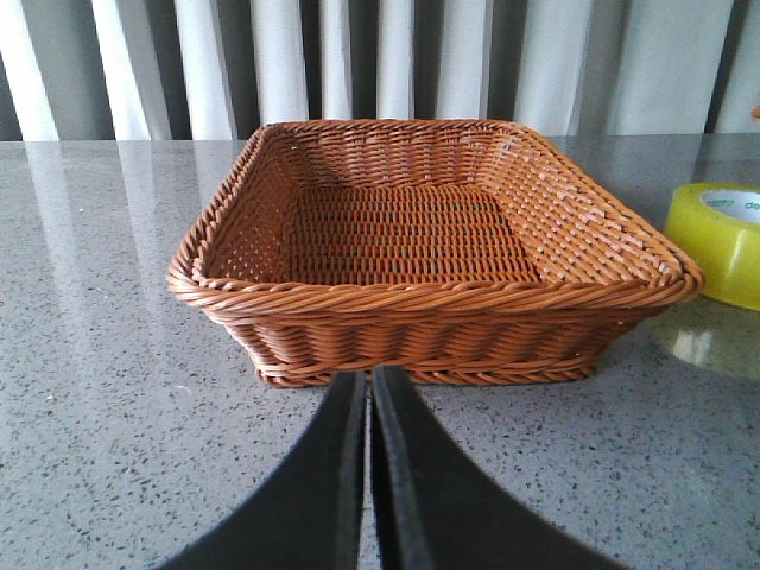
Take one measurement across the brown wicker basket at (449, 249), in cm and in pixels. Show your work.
Physical span ≈ 24.4 cm
Opposite edges: (176, 255), (677, 249)
Span in the image = sqrt((677 - 176)^2 + (255 - 249)^2) = 501 px
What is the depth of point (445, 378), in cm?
29.0
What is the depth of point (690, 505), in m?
0.23
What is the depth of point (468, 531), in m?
0.06
